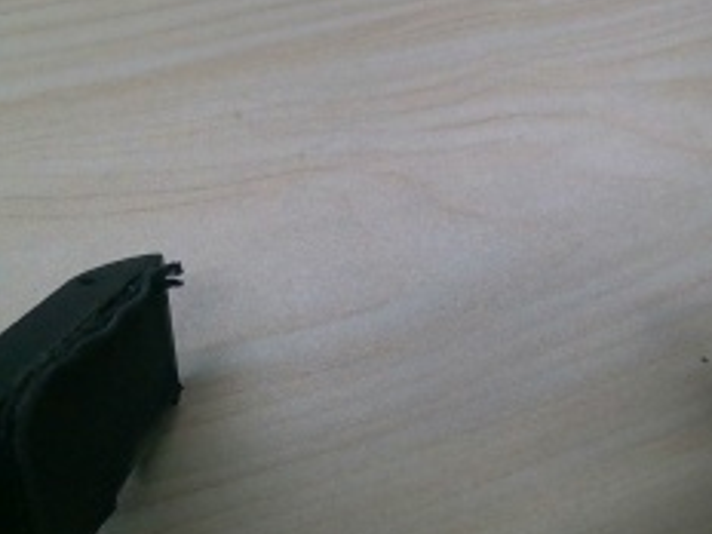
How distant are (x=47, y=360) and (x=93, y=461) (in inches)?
0.51

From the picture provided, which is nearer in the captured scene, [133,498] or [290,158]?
[133,498]

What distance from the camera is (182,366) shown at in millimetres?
104

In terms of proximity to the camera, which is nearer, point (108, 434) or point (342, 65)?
point (108, 434)

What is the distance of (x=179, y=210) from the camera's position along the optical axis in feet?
0.385

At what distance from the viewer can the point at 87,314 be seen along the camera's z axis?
0.075m

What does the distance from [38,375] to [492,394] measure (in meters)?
0.061

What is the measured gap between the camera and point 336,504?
0.309 ft

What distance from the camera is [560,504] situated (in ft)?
0.299

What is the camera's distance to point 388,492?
0.309 ft

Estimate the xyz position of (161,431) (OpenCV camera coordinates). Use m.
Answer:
(-0.028, 0.024, 0.100)

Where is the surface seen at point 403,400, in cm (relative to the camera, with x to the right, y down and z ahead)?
(0.7, 2.0, 10.0)

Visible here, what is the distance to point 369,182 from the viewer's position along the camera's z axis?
0.118 metres

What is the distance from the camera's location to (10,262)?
0.115m

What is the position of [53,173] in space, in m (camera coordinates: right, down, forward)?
(-0.054, -0.017, 0.123)

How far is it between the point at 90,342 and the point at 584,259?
75 mm

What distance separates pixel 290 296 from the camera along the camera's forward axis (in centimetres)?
10.9

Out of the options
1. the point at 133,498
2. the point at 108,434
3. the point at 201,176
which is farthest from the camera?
the point at 201,176

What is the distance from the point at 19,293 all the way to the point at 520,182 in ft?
0.282

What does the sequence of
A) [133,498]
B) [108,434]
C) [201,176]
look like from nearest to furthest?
[108,434], [133,498], [201,176]

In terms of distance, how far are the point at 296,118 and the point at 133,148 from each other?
1.18 inches

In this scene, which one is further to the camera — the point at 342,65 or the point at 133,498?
the point at 342,65
